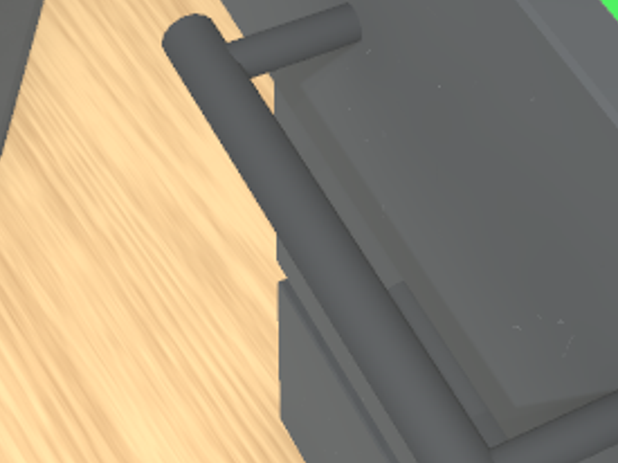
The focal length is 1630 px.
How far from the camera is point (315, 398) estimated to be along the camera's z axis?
661 millimetres

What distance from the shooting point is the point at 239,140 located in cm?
29.4

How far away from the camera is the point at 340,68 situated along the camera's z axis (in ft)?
1.09

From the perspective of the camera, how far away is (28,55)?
2.872ft

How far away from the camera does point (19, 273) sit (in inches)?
31.23

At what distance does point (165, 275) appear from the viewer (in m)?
0.79
